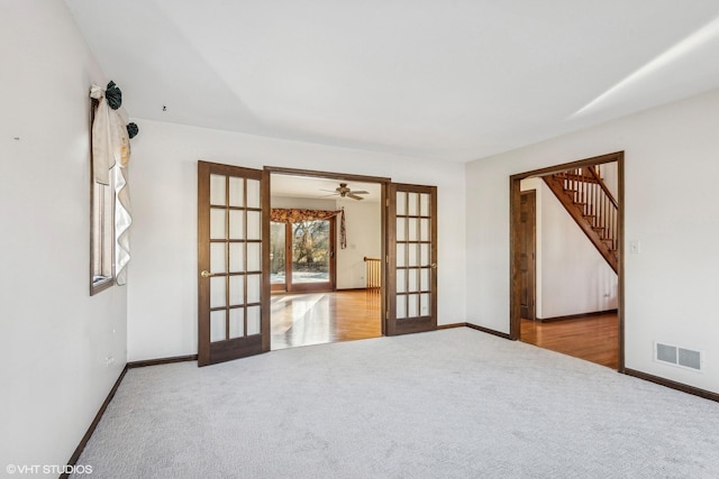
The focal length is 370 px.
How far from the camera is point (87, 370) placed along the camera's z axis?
91.5 inches

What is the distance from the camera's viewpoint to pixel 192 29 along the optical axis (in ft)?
7.14

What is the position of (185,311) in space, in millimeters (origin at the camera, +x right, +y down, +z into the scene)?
(-1846, 765, 3893)

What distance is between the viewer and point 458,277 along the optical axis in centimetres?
552

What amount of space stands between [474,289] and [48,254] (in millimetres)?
4914

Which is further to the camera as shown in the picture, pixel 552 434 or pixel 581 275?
pixel 581 275

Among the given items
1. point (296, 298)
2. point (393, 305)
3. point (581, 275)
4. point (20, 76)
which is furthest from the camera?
point (296, 298)

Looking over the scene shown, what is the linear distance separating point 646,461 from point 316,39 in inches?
125

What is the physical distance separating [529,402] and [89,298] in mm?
3258

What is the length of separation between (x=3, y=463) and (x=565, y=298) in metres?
6.64

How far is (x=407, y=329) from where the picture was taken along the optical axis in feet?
16.6

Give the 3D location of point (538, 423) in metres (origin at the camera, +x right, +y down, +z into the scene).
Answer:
(1.24, 1.27, 2.53)

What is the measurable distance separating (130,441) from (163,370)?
4.38ft

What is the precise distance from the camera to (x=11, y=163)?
143cm

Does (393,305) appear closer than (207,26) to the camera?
No

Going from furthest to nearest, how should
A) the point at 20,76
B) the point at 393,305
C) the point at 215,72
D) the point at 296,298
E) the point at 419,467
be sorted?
the point at 296,298 > the point at 393,305 > the point at 215,72 > the point at 419,467 > the point at 20,76

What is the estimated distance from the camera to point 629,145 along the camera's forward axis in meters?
3.54

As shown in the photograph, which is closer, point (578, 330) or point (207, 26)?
point (207, 26)

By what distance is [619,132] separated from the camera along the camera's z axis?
3.62 m

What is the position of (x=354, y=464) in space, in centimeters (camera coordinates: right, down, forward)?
(-3, 128, 207)

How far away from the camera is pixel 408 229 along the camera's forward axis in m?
5.20

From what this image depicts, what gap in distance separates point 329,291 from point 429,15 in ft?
27.1

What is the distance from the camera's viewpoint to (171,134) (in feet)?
12.6
